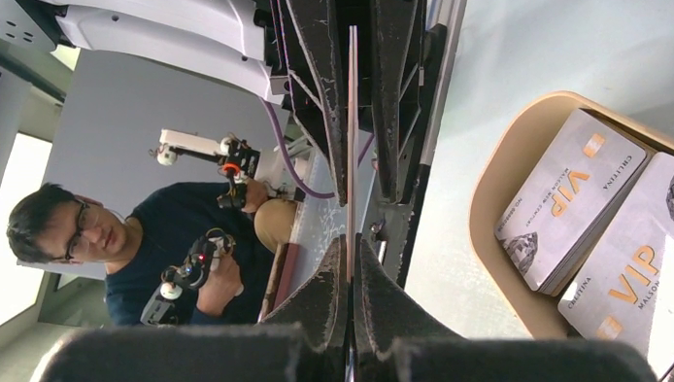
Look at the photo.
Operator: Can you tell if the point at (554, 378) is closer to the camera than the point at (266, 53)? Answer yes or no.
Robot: yes
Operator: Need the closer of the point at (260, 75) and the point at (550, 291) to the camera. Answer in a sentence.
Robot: The nearer one is the point at (550, 291).
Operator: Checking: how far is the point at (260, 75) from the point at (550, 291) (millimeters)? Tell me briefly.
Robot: 298 mm or so.
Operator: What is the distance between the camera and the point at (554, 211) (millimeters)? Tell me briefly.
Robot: About 212 mm.
